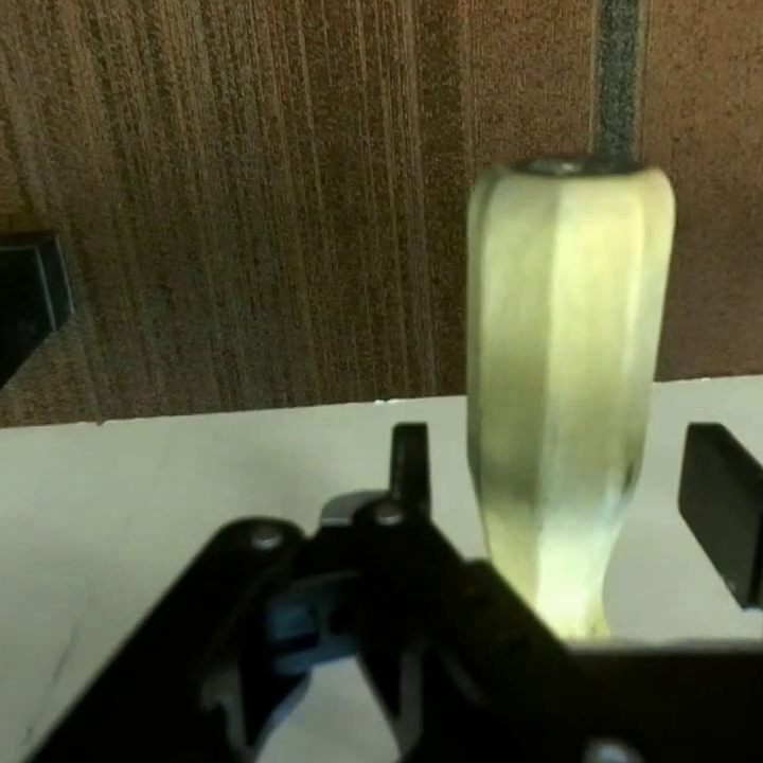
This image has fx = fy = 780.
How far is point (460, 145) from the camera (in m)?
0.925
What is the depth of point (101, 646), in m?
0.263
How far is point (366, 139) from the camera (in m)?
0.910
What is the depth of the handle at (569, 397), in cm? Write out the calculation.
True span ~ 3.2 cm
Opposite edges: (467, 387), (650, 405)
Apparent span = sqrt((650 - 467)**2 + (405 - 387)**2) = 184 px
Depth = focal length * true span / apparent span = 780 * 3.2 / 184 = 13.6 cm
